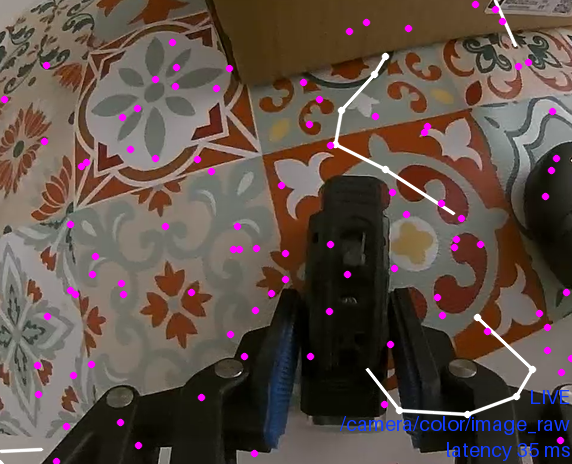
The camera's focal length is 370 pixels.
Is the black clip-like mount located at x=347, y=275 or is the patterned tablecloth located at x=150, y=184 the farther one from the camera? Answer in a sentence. In this photo, of the black clip-like mount located at x=347, y=275 and the patterned tablecloth located at x=150, y=184, the more distant one is the patterned tablecloth.
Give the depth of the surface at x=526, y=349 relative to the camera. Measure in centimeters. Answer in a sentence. Looking through the camera, the surface at x=526, y=349 is about 11.6 cm away.
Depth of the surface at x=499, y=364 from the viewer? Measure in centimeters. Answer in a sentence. The surface at x=499, y=364 has a depth from the camera of 11.6 cm.
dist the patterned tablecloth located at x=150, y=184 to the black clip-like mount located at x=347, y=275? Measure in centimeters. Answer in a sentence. The Euclidean distance from the patterned tablecloth located at x=150, y=184 to the black clip-like mount located at x=347, y=275 measures 10.1 cm.
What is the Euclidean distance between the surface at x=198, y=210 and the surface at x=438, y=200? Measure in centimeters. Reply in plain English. Straight-line distance, the surface at x=198, y=210 to the surface at x=438, y=200: 9.4 cm.
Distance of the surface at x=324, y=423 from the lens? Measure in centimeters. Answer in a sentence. From the viewpoint of this photo, the surface at x=324, y=423 is 10.2 cm away.
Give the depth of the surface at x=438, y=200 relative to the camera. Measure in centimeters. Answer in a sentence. Relative to the camera, the surface at x=438, y=200 sits at a depth of 13.5 cm.
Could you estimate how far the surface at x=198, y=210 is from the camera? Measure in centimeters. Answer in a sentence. From the viewpoint of this photo, the surface at x=198, y=210 is 14.5 cm away.
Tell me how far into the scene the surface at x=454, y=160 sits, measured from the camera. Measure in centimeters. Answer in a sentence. The depth of the surface at x=454, y=160 is 13.8 cm.
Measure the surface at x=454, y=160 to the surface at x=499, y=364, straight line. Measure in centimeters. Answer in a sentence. The distance from the surface at x=454, y=160 to the surface at x=499, y=364 is 8.4 cm.
